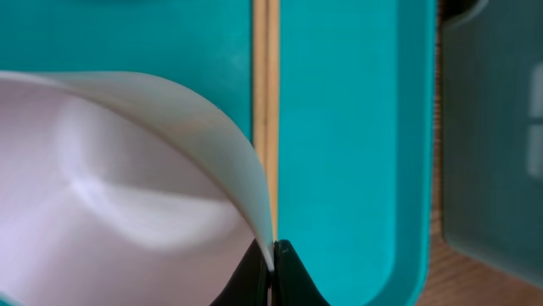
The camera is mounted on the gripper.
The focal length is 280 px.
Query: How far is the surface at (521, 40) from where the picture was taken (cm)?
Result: 14.2 cm
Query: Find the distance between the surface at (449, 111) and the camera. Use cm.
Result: 18.6 cm
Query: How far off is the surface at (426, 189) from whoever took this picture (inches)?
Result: 6.9 in
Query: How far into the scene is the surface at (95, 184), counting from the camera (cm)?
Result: 13.1 cm
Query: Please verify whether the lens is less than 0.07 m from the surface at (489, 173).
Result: no
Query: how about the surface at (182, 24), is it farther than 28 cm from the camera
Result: no
